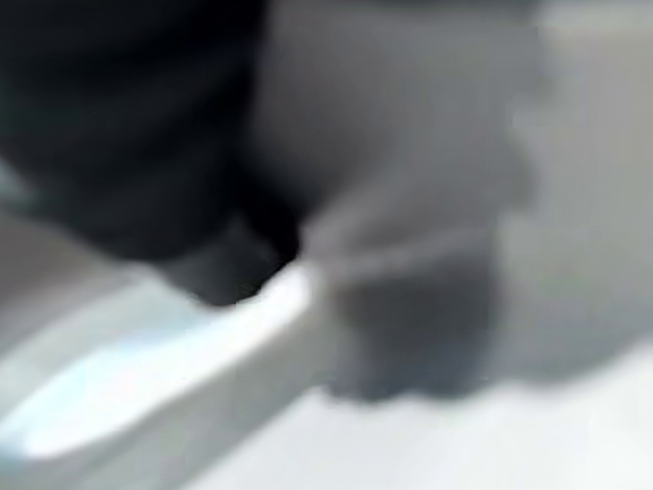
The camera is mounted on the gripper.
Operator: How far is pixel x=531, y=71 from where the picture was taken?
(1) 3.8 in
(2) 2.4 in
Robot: 2
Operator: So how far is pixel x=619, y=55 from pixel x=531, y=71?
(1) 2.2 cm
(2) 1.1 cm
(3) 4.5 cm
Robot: 2
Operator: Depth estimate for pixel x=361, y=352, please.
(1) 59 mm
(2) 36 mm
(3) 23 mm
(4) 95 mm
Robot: 4
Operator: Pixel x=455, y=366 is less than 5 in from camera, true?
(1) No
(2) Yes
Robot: 2
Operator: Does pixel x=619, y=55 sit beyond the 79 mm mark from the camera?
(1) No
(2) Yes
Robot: 1
